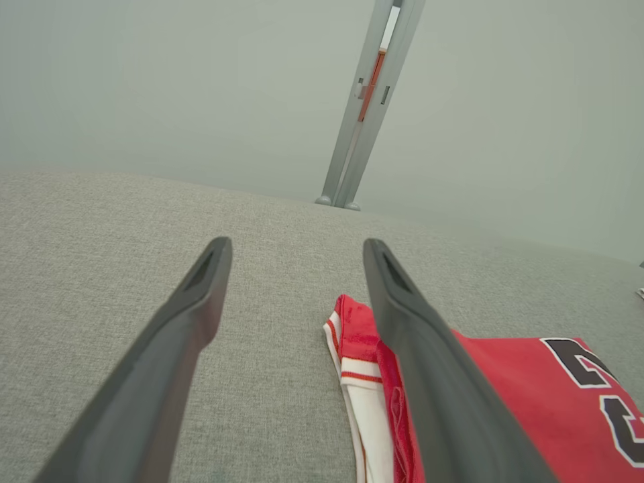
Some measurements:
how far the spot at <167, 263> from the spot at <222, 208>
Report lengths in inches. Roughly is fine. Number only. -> 5
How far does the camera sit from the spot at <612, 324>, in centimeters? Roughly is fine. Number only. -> 38
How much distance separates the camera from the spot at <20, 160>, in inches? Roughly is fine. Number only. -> 24
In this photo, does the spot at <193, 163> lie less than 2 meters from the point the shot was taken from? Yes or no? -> Yes
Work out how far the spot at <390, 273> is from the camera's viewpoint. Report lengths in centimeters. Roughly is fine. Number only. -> 9
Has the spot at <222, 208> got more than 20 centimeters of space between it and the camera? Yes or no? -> Yes
